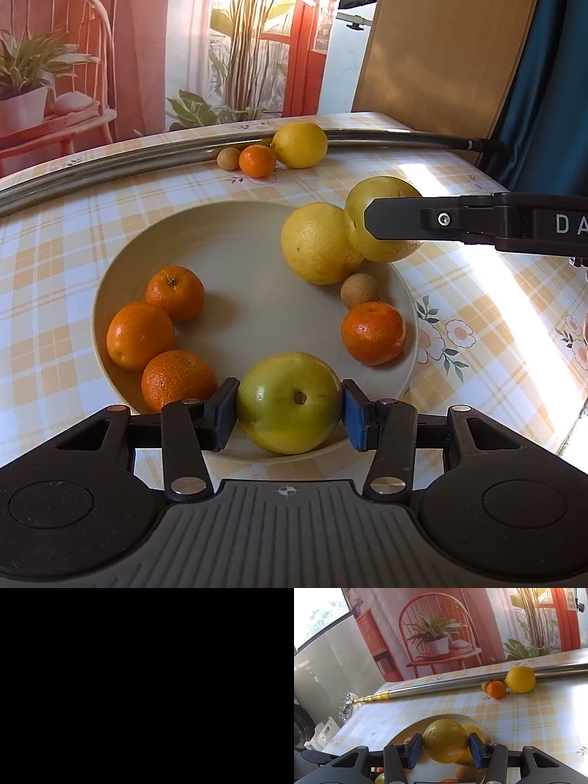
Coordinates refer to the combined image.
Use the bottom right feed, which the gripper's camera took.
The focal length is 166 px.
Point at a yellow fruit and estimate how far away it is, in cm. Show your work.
Position in the image: (445, 740)
Endpoints: (445, 718), (445, 763)
Size in the image = 763 − 718 = 45 px
Physical size ≈ 3.9 cm
Distance from the camera = focal length × physical size / size in the image = 166 × 3.9 / 45 = 14.4 cm
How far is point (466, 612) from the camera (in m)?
0.681
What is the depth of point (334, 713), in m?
1.279
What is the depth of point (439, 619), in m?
0.744
